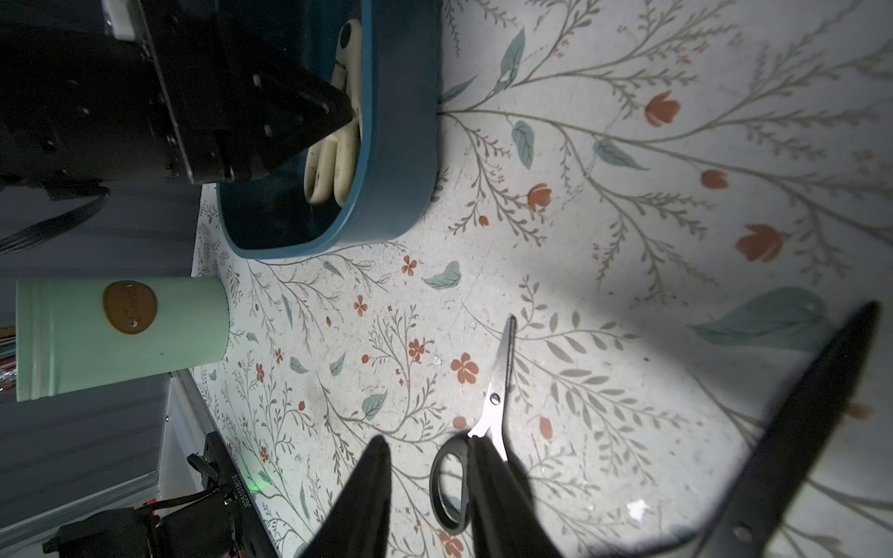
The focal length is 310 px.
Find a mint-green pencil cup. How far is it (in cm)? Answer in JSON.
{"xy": [100, 332], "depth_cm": 29.1}
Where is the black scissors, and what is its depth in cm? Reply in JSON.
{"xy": [451, 518], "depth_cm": 18.0}
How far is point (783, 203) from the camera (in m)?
0.10
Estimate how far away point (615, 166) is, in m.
0.13
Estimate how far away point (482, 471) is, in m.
0.08
